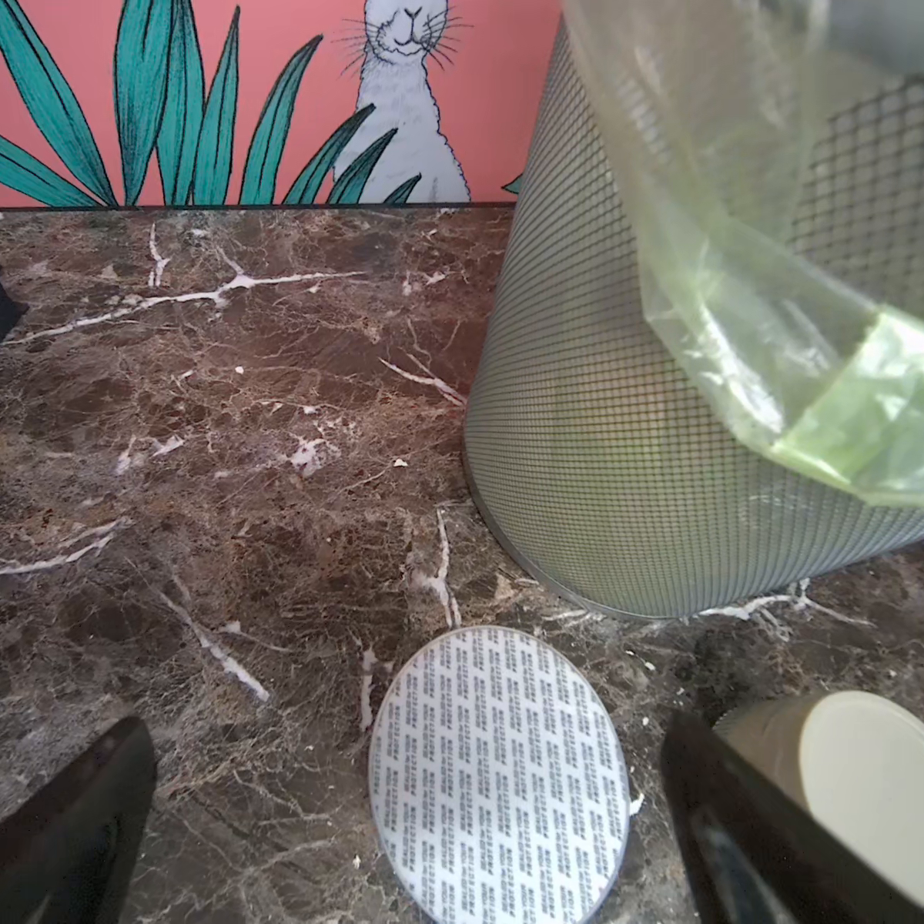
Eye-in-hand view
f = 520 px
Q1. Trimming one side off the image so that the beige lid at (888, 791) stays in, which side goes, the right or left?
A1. left

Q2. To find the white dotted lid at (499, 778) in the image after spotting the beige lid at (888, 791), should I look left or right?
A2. left

